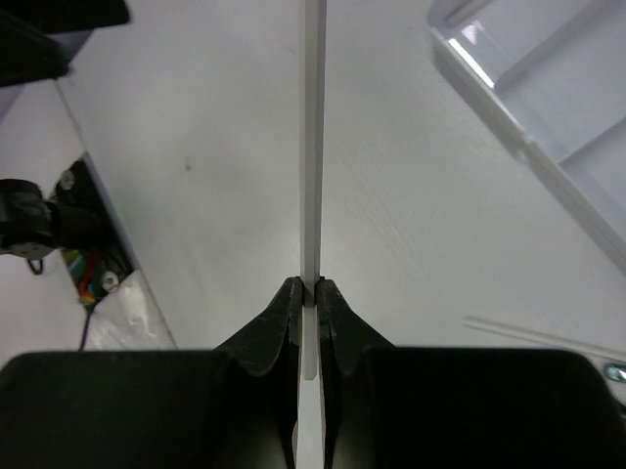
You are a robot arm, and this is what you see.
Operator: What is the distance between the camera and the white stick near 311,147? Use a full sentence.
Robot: The white stick near 311,147 has a depth from the camera of 102 millimetres.
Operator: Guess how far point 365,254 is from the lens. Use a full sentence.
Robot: In this image, the depth of point 365,254 is roughly 379 millimetres.
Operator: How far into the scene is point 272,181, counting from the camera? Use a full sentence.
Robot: In camera coordinates, point 272,181 has a depth of 427 millimetres.
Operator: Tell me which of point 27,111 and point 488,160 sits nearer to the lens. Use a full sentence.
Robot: Comparing point 27,111 and point 488,160, the smaller distance from the camera belongs to point 488,160.
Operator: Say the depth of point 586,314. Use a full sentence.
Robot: The estimated depth of point 586,314 from the camera is 300 millimetres.
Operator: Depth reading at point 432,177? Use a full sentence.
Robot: From the look of it, point 432,177 is 354 millimetres from the camera.
